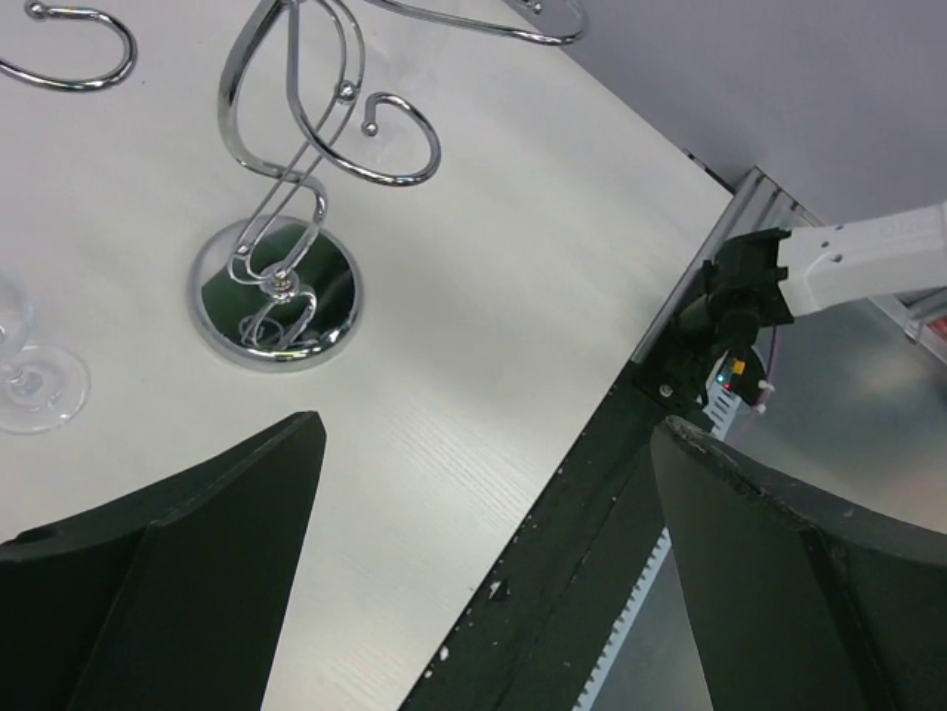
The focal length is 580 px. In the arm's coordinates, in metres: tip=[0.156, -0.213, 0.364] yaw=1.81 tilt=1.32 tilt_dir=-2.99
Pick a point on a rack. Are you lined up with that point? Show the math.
Rack: pixel (274, 289)
Going straight down, the gripper lands at: (352, 558)
Offset right in the picture ≈ -0.088 m
Offset up in the picture ≈ 0.210 m
Picture right, in the arm's axes = (cos(yaw), sin(yaw)) = (cos(1.81), sin(1.81)) = (-0.237, 0.972)
Picture up, in the arm's axes = (-sin(yaw), cos(yaw)) = (-0.972, -0.237)
Move = offset right × picture right + offset up × picture up = -0.088 × (-0.237, 0.972) + 0.210 × (-0.972, -0.237) = (-0.183, -0.135) m
New position = tip + move = (0.156, -0.213) + (-0.183, -0.135) = (-0.027, -0.348) m
Length of the move = √((-0.183)² + (-0.135)²) = 0.227 m
Lined up (within 0.02 m)? 0.227 ≥ 0.02, so no
